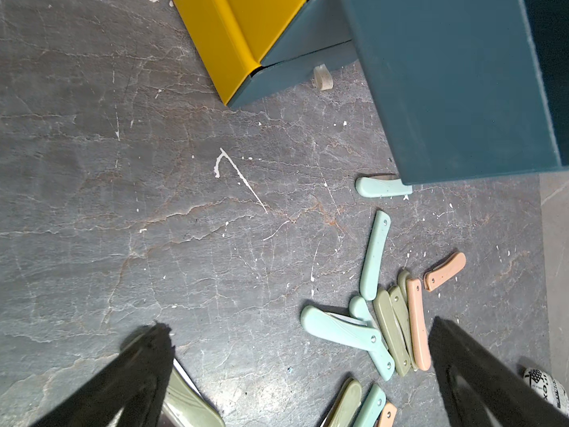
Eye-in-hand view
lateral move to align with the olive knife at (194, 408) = 0.079 m left
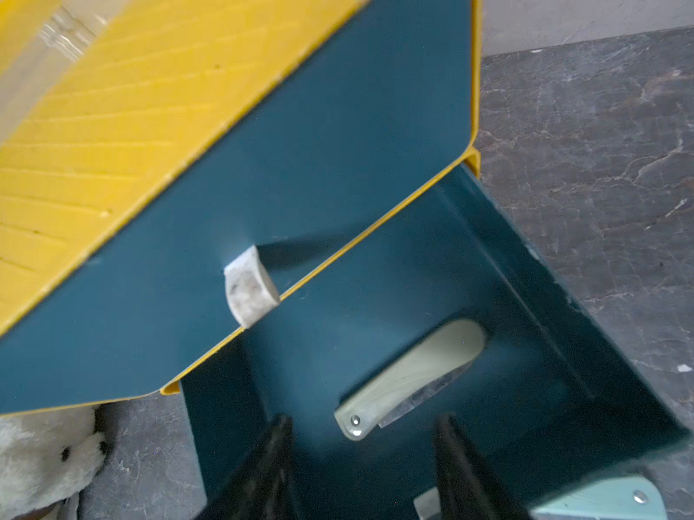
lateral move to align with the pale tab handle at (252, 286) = 0.035 m left
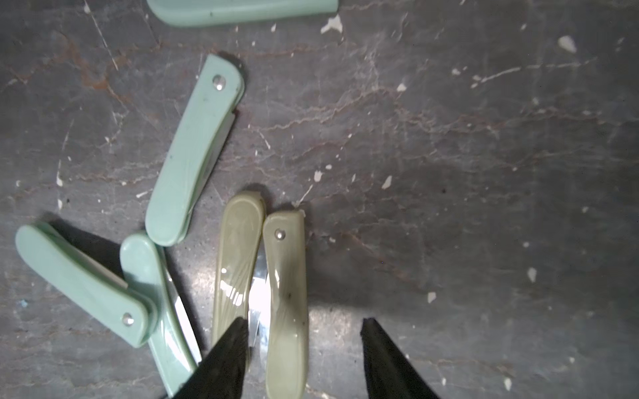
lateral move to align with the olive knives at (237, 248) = 0.038 m left
